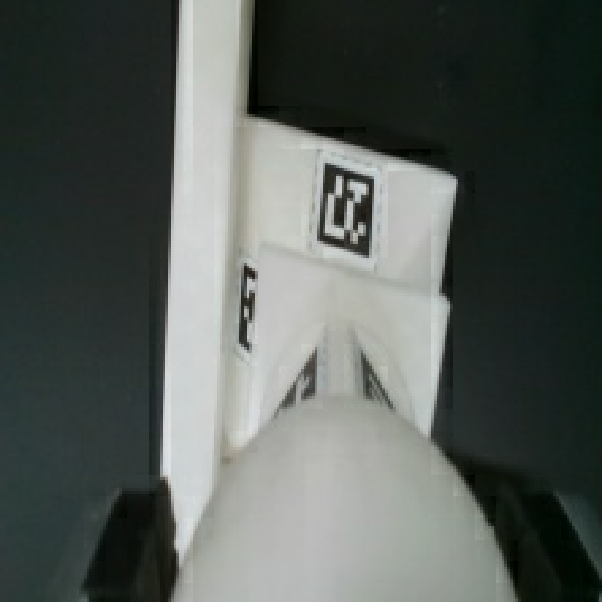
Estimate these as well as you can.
What's the distance from my viewpoint to the spot at 25,31? Roughly is fine. Spell it out. Answer: One hundred seventy-seven millimetres.
Which one's nearer, the spot at 120,527 or the spot at 42,337? Answer: The spot at 120,527.
distance from camera to the spot at 372,69? Roughly is fine. Spell it out. Answer: One hundred seventy-three millimetres.
If I'm looking through this camera, how far away is the spot at 169,128? Roughly is fine. Spell it out. Answer: One hundred eighty-one millimetres.
Which sits closer to the camera, the spot at 33,47 or the spot at 551,540, in this frame? Answer: The spot at 551,540.
Between the spot at 169,128 and the spot at 33,47, how far is it? Roughly is fine. Spell it out. Answer: Fifty-eight millimetres.
